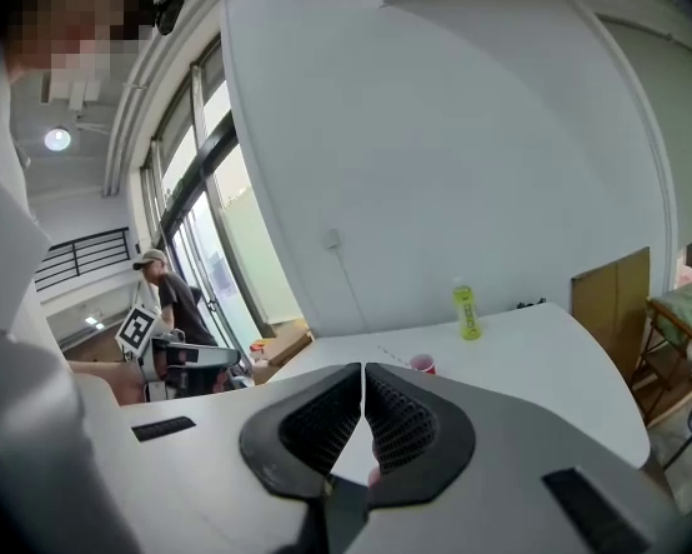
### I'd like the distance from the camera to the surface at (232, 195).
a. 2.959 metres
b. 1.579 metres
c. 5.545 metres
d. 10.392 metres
b.

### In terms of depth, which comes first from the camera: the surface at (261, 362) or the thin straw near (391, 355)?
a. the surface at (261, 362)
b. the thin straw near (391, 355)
b.

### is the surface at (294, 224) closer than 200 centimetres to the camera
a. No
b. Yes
b.

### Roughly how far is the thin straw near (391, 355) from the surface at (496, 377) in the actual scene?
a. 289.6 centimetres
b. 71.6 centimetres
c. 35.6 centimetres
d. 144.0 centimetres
c.

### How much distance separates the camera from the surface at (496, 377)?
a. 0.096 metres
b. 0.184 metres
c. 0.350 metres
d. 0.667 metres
c.

